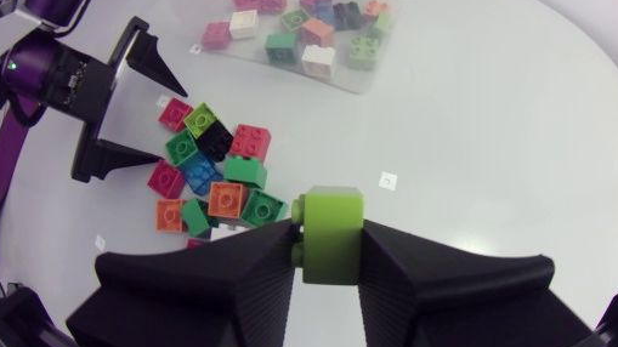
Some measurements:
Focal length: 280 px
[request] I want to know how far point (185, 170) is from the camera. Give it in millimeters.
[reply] ~261 mm
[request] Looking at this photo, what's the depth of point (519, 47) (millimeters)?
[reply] ~286 mm
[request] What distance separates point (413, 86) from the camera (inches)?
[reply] ~11.1 in
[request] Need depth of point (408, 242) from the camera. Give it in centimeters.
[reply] ~7.1 cm
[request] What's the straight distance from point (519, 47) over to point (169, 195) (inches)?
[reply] ~19.3 in
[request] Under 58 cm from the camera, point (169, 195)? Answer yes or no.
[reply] yes
